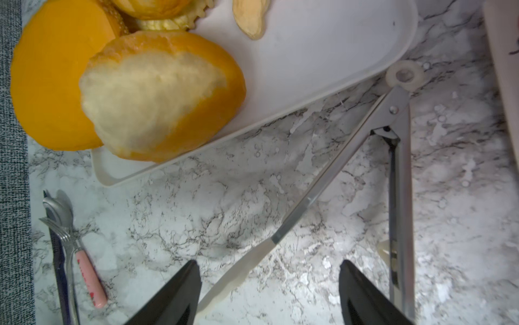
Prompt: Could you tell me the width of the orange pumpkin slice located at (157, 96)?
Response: About 12.1 cm, judging by the image.

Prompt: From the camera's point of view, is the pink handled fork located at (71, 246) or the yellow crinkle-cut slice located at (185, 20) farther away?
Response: The pink handled fork, I'd say.

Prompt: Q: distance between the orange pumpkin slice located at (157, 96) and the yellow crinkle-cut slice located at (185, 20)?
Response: Roughly 11.1 cm in a straight line.

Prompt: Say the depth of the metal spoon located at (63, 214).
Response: Depth: 27.0 cm.

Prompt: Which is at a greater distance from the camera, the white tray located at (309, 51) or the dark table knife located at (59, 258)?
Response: The dark table knife, by depth.

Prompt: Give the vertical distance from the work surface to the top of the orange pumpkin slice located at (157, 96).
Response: Its top is 9.0 cm up.

